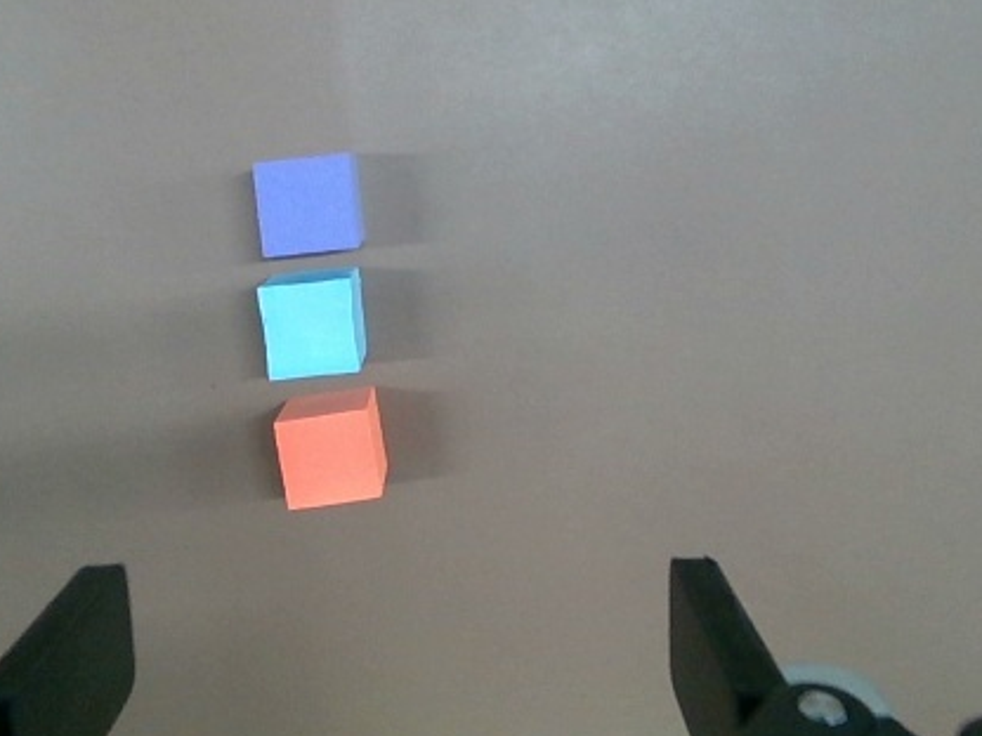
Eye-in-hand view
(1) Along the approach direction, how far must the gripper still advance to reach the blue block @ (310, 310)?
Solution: Approximately 433 mm.
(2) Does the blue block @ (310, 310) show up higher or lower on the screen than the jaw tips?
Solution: Higher.
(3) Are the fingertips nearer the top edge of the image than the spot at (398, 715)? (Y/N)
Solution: Y.
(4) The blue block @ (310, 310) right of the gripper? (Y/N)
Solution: N.
